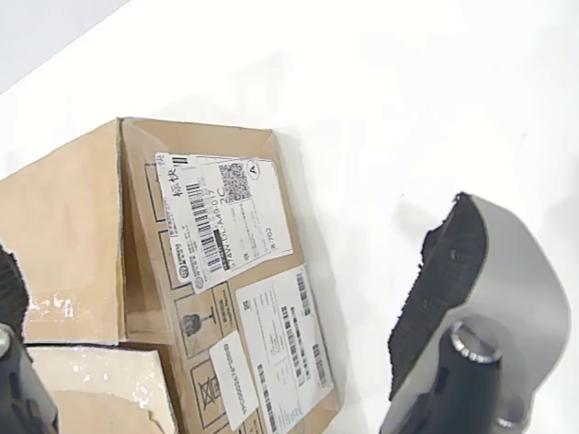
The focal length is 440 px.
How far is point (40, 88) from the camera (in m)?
0.570
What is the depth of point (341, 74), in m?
0.325
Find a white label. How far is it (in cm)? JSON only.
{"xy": [279, 318], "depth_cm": 29.9}
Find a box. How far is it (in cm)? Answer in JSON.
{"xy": [144, 234], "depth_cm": 23.2}
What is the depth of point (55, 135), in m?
0.557
